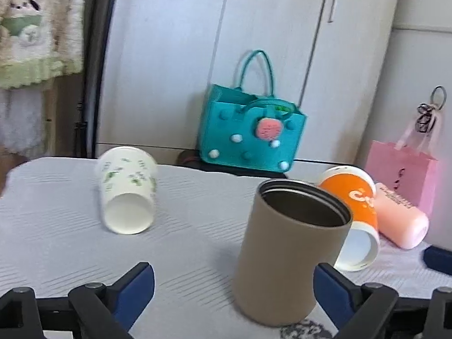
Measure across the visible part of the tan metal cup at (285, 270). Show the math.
True span ≈ 12.0 cm
Endpoints: (271, 326), (309, 184)
Span in the image = √((309 − 271)² + (326 − 184)²) = 147 px
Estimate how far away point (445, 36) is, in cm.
89.9
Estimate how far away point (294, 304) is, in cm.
24.6
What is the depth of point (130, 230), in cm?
33.0
